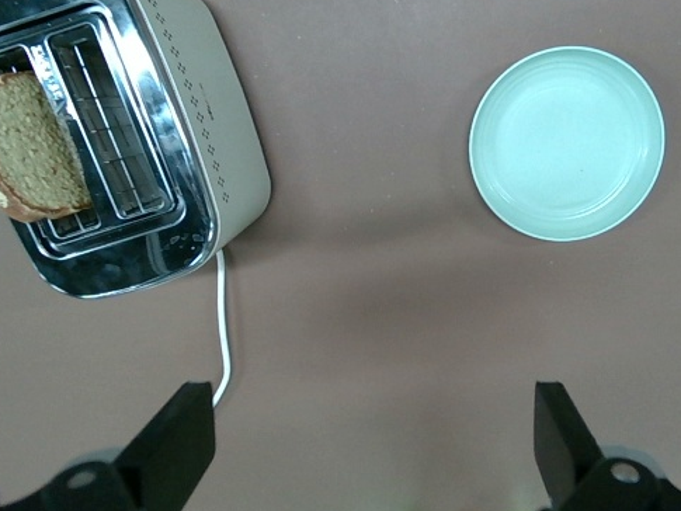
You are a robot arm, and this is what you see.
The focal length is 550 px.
If you had to point to where the toaster is, would you point right or left of centre? Left
Stitching this image onto the left end of a panorama, would the toaster sit nearer the stitch line than the far edge? No
